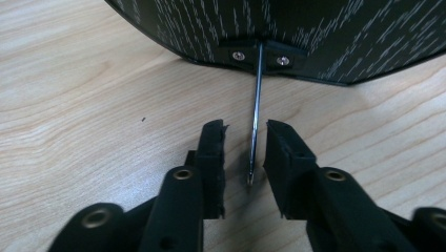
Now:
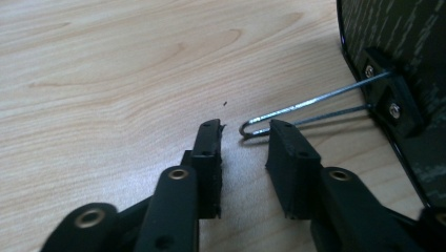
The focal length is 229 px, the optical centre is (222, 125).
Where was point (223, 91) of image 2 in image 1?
[143, 107]
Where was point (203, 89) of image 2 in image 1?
[124, 107]
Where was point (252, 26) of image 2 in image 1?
hidden
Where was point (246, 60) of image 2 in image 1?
[169, 73]
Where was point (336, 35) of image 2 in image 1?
hidden
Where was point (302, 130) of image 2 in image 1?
hidden
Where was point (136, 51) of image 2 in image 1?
[62, 73]
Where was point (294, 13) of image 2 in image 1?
hidden
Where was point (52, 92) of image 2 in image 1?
out of view
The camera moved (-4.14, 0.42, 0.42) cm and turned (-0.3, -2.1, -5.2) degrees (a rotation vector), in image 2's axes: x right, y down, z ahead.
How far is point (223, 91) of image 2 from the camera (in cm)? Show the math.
In image 1: (143, 107)
Lens distortion: small
With the camera's turn undone = (143, 107) rotated by (0.3, 2.1, 5.2) degrees = (154, 99)
Shift in x = 154 - 223 = -69 px
Pixels from centre = 154 - 222 = -68 px
Depth = (focal length × move right - pixels from centre × move ahead) / shift = (229 × (-4.14) - (-68) × 0.42) / (-69) = (-948.06 - (-28.56)) / (-69) = -919.5 / (-69) = 13.3 cm
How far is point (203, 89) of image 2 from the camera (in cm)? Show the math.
In image 1: (124, 107)
Lens distortion: small
With the camera's turn undone = (124, 107) rotated by (0.3, 2.1, 5.2) degrees = (136, 98)
Shift in x = 136 - 203 = -67 px
Pixels from centre = 136 - 222 = -86 px
Depth = (focal length × move right - pixels from centre × move ahead) / shift = (229 × (-4.14) - (-86) × 0.42) / (-67) = (-948.06 - (-36.12)) / (-67) = -911.94 / (-67) = 13.6 cm
